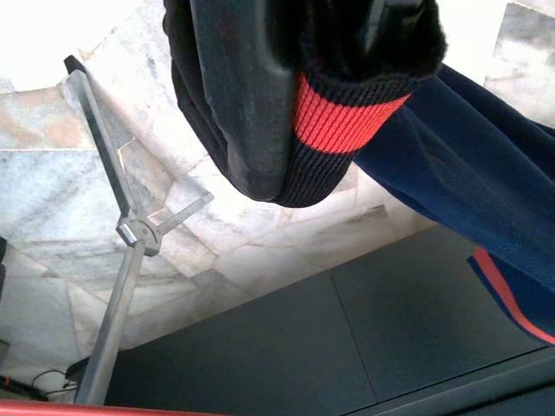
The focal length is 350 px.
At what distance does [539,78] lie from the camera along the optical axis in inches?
33.88

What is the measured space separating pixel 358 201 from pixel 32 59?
2.708 ft

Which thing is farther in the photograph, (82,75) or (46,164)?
(46,164)

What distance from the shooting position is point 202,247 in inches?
40.70

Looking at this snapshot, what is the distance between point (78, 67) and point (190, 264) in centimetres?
61.2

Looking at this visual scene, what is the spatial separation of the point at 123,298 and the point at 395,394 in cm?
48.5

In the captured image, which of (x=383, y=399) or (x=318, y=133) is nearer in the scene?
(x=318, y=133)

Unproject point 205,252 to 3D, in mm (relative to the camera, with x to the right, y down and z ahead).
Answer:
(-219, 121, 1050)

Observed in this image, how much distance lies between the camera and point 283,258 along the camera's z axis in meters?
1.13

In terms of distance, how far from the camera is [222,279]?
1145 mm

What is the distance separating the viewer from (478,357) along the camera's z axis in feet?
1.96

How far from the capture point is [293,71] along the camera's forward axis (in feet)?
0.20

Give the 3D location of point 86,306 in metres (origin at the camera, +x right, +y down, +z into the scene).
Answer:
(-0.614, 0.302, 1.114)

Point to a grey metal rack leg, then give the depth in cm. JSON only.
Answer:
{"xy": [121, 296], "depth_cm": 46.7}

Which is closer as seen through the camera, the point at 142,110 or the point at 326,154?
the point at 326,154

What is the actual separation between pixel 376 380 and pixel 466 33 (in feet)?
2.42

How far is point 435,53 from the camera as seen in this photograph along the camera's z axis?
2.40 inches

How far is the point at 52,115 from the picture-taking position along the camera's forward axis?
2.361 feet
